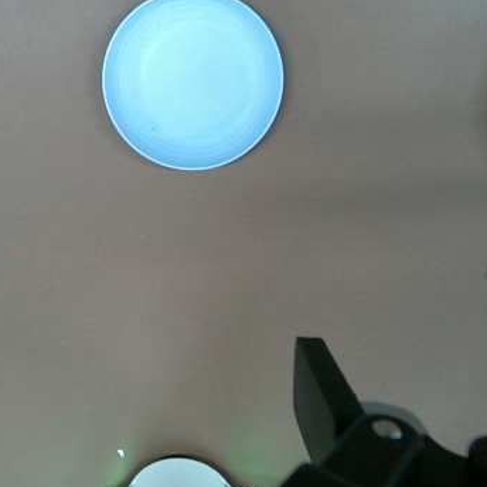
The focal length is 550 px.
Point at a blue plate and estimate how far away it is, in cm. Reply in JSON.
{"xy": [193, 64], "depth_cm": 61.8}
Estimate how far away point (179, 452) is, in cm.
71.7
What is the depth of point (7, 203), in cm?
66.9
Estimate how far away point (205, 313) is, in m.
0.68
